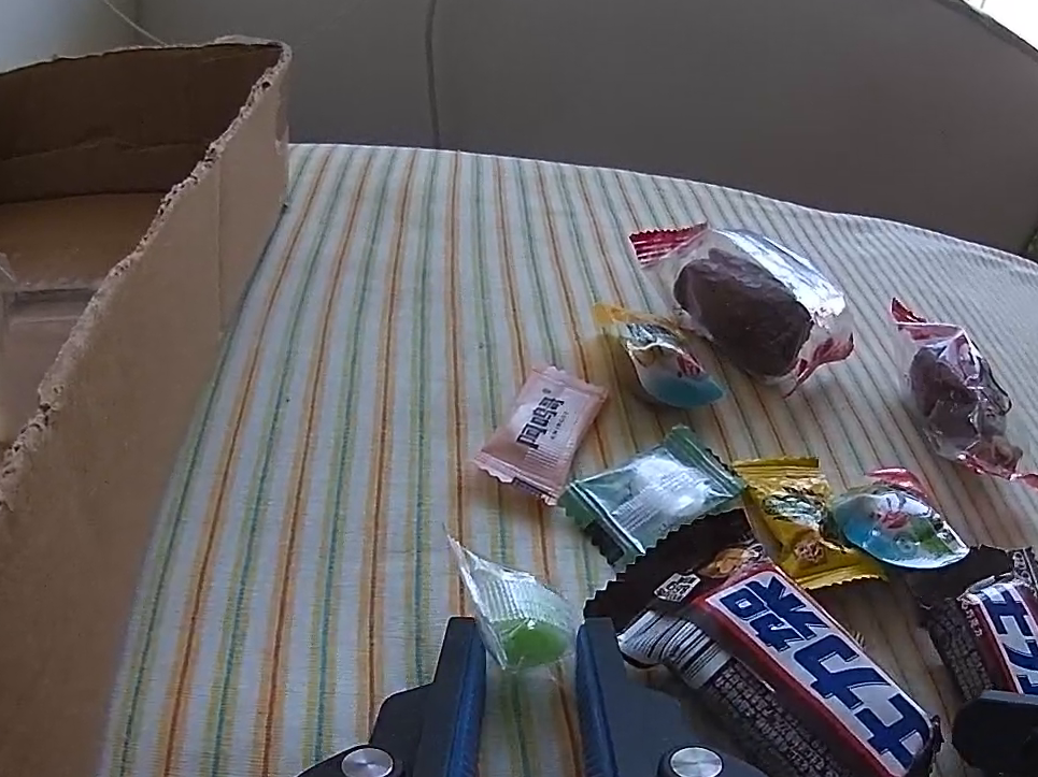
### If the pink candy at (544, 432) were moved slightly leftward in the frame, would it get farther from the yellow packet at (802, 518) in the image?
yes

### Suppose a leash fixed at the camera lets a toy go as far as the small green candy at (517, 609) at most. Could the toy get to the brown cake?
no

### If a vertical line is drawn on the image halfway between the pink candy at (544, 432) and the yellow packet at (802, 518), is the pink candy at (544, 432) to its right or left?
left

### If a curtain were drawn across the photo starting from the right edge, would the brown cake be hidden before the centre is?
yes

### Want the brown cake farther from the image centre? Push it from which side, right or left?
left

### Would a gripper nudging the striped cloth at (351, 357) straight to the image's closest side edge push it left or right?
left

